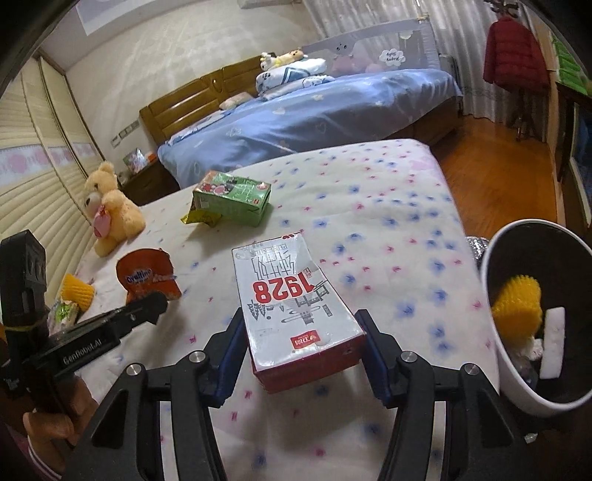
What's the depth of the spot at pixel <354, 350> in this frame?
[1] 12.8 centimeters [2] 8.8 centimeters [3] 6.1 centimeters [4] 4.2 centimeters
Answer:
[2] 8.8 centimeters
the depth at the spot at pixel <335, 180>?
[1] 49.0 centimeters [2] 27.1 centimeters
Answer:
[2] 27.1 centimeters
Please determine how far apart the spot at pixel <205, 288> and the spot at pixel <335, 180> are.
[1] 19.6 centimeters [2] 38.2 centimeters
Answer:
[1] 19.6 centimeters
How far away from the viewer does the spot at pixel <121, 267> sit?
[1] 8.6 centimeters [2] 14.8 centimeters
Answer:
[2] 14.8 centimeters
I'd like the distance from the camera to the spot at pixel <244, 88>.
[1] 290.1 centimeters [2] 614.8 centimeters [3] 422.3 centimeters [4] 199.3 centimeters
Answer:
[4] 199.3 centimeters
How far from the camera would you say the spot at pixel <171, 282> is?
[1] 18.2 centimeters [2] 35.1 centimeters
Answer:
[1] 18.2 centimeters
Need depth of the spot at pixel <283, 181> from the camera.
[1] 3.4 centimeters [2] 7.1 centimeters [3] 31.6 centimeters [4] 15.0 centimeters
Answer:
[3] 31.6 centimeters
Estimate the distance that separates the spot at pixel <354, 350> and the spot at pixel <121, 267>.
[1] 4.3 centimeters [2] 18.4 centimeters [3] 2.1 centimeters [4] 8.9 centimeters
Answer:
[2] 18.4 centimeters
